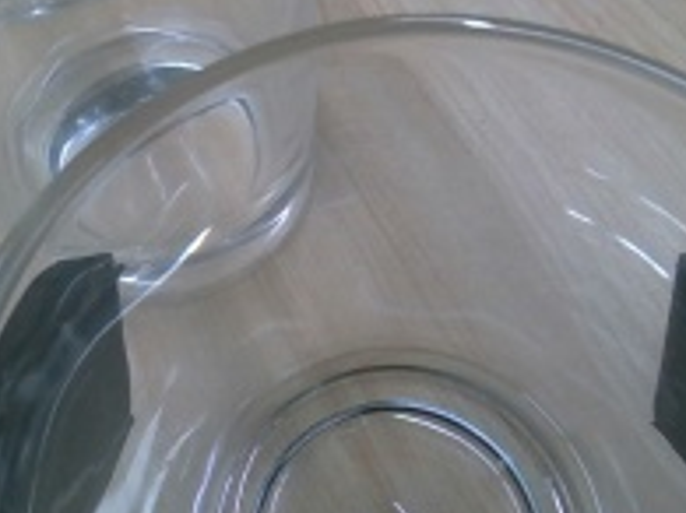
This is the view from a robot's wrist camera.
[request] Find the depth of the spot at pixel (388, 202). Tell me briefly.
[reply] Around 15.8cm.
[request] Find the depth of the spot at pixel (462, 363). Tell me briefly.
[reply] Around 14.4cm.
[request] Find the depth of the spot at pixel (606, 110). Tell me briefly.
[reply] Around 16.8cm.
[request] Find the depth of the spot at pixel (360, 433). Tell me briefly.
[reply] Around 13.7cm.
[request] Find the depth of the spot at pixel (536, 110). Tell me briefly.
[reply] Around 16.8cm.
